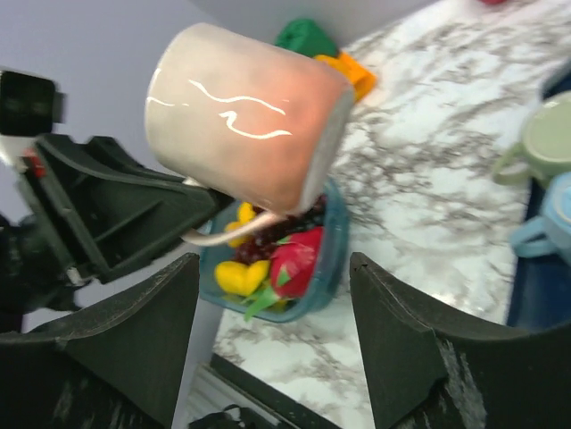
- Taking min over x of the image's centre point and the light blue mug @ (554, 219), which would be picked, the object or the centre?
A: the centre
B: the object
- A
- Seen from the wrist camera, if the light blue mug @ (554, 219) were carried over to a box held by the gripper, which way would the light blue mug @ (554, 219) move, left or right?
A: left
B: right
- A
